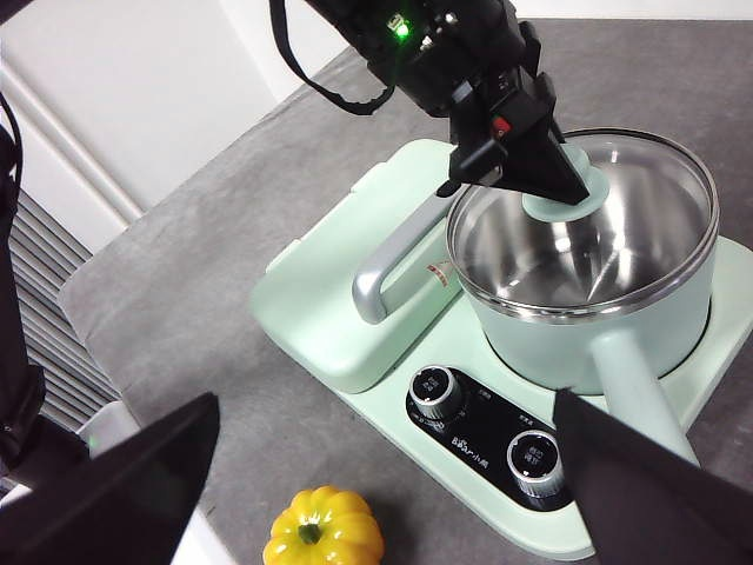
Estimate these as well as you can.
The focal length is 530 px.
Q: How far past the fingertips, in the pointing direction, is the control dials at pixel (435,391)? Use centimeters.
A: 20.9
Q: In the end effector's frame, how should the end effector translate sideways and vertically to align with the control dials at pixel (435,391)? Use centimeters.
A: 3.4 right, then 13.1 down
